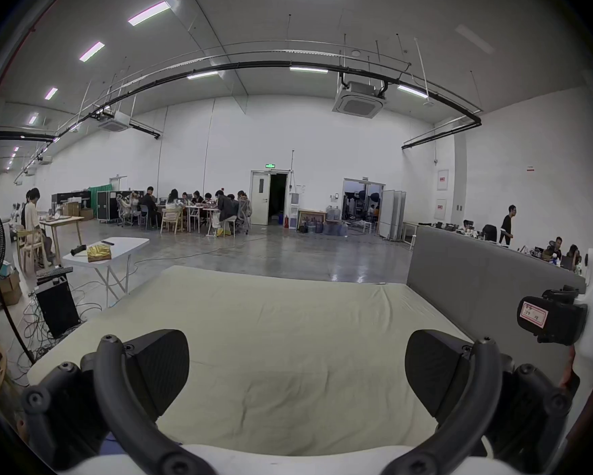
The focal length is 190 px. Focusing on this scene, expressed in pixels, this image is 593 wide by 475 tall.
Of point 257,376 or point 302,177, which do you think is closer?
point 257,376

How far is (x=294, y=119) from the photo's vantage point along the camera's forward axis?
6326 mm

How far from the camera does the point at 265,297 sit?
1.11 meters

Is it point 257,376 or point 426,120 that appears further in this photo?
point 426,120

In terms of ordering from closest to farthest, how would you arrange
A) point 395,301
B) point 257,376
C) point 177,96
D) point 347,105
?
point 257,376 < point 395,301 < point 347,105 < point 177,96

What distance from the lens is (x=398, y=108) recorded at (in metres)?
5.78

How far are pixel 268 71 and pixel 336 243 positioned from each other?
587.8 cm

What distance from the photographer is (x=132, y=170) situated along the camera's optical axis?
6.45m

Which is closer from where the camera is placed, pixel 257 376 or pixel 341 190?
pixel 257 376

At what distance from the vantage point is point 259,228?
6524 mm

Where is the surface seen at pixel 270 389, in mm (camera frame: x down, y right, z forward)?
(493, -84, 493)

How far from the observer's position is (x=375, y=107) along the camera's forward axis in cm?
326.7

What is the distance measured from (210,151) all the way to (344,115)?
532.8 centimetres

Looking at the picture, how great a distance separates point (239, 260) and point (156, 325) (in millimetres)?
2563

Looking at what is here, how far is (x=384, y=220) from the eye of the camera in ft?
21.66

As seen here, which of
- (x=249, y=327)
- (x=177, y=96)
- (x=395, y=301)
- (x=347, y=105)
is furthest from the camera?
(x=177, y=96)

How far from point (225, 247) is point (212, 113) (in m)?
6.03

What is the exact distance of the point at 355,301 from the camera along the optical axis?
1129 millimetres

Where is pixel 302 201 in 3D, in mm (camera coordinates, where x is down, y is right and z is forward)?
(-1334, 229, 6932)

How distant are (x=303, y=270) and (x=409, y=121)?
25.342ft

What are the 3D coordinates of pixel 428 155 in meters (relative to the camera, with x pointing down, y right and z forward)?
(-3.464, 5.613, 6.402)

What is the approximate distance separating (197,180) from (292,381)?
780.0cm

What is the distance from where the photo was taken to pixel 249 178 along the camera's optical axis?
6771 millimetres
